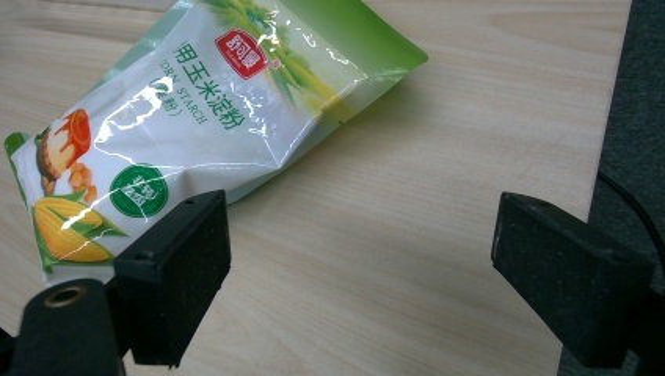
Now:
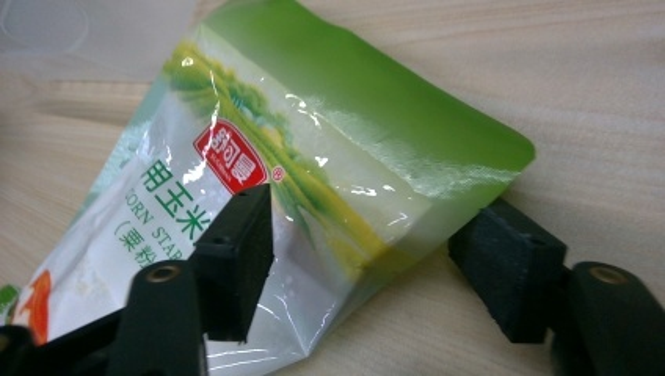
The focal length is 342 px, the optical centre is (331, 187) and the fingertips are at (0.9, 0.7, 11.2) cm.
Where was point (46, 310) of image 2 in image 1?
[86, 127]
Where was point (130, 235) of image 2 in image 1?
[161, 88]
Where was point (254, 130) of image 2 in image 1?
[263, 35]
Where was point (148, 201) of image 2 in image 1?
[177, 68]
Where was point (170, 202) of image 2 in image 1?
[192, 73]
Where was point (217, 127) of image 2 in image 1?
[233, 34]
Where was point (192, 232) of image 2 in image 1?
[206, 95]
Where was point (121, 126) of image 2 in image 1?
[122, 41]
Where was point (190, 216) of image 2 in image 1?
[206, 86]
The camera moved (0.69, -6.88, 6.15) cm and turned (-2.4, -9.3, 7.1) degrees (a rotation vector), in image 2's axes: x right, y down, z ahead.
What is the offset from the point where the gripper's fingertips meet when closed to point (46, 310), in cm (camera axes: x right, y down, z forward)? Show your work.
Match in image 1: (86, 127)
Lens distortion: small
Without the rotation = (86, 127) rotated by (2.4, 9.3, -7.1) degrees = (155, 143)
Disparity in y = 143 - 310 = -167 px
Pixels from centre = 143 - 187 = -44 px
Depth = (focal length * move down - pixels from centre * move ahead) / disparity = (342 * (-6.88) - (-44) * 6.15) / (-167) = (-2352.96 - (-270.6)) / (-167) = -2082.36 / (-167) = 12.5 cm
Right of the camera = (x - centre x) * depth / focal length = (46 - 331) * 12.5 / 342 = -10.4 cm
Down from the camera = (y - centre y) * depth / focal length = (310 - 187) * 12.5 / 342 = 4.5 cm
Offset = (right, down, depth) - fingertips = (-10.4, 4.5, 12.5) - (0.9, 0.7, 11.2) = (-11.3, 3.8, 1.3) cm
Between the fingers? no
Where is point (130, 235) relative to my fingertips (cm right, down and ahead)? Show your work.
Match in image 1: (161, 88)
Lens distortion: small
Without the rotation = (161, 88) rotated by (2.4, 9.3, -7.1) degrees = (213, 97)
Disparity in y = 97 - 235 = -138 px
Pixels from centre = 97 - 187 = -90 px
Depth = (focal length * move down - pixels from centre * move ahead) / disparity = (342 * (-6.88) - (-90) * 6.15) / (-138) = (-2352.96 - (-553.5)) / (-138) = -1799.46 / (-138) = 13.0 cm
Right of the camera = (x - centre x) * depth / focal length = (130 - 331) * 13.0 / 342 = -7.6 cm
Down from the camera = (y - centre y) * depth / focal length = (235 - 187) * 13.0 / 342 = 1.8 cm
Offset = (right, down, depth) - fingertips = (-7.6, 1.8, 13.0) - (0.9, 0.7, 11.2) = (-8.5, 1.1, 1.8) cm
Between the fingers? no
